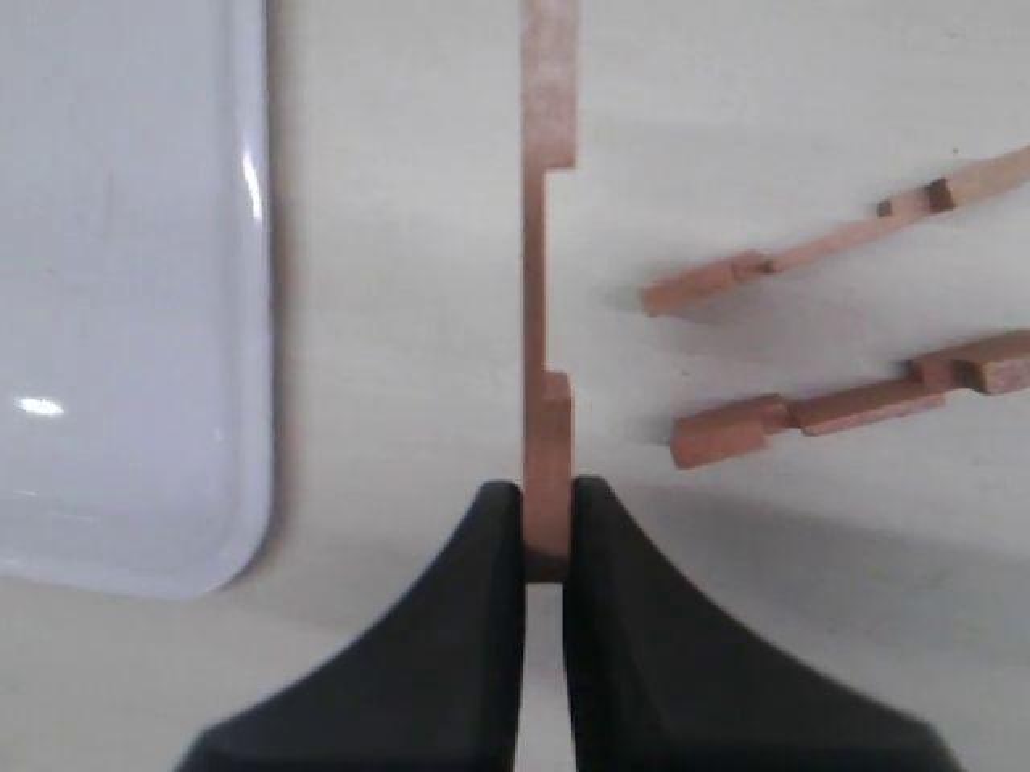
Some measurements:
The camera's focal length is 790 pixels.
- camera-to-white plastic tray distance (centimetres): 21
